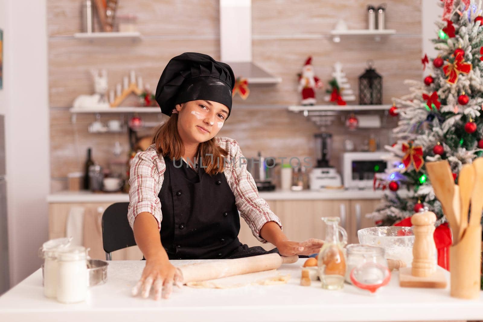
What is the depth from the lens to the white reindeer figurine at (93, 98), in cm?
365.8
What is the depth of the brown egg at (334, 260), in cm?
108.8
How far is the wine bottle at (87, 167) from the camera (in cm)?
371.3
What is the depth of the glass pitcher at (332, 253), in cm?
108.7
